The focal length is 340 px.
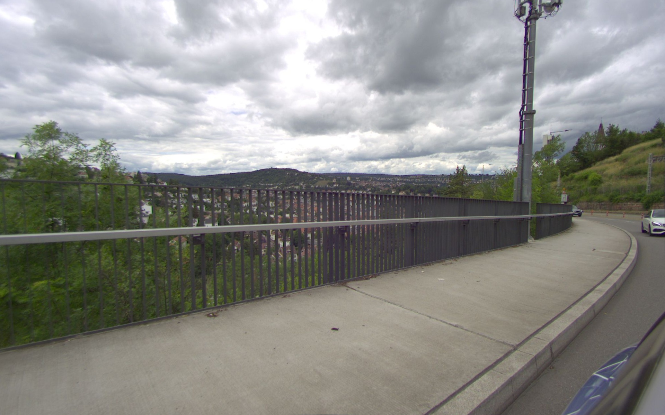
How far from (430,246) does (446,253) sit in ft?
1.99

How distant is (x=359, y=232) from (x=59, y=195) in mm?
5476

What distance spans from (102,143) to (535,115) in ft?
40.8

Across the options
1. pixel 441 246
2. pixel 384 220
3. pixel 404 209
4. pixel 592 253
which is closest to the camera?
pixel 384 220

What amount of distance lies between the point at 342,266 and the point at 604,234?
38.2ft

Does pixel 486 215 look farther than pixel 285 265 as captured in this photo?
No

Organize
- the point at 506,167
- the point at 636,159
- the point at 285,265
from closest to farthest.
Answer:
the point at 506,167 < the point at 285,265 < the point at 636,159

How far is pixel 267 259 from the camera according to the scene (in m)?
40.0

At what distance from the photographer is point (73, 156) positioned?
588 centimetres

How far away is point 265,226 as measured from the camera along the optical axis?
13.2 feet

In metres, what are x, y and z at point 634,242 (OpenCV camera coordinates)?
(11.10, 1.36, 12.48)

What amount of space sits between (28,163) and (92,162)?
929 millimetres

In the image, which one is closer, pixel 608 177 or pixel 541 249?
pixel 541 249

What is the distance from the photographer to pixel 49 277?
6104mm

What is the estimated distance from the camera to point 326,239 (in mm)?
4891

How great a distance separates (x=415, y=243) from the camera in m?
6.41

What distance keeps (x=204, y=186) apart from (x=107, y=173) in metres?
4.50

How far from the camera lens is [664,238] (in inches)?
636

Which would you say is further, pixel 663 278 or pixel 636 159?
pixel 636 159

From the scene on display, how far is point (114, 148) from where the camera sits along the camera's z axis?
6.69 metres

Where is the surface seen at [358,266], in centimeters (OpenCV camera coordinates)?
(144, 281, 1602)

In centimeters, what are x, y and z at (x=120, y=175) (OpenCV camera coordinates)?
(-427, -56, 705)

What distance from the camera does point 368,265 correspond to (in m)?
17.0
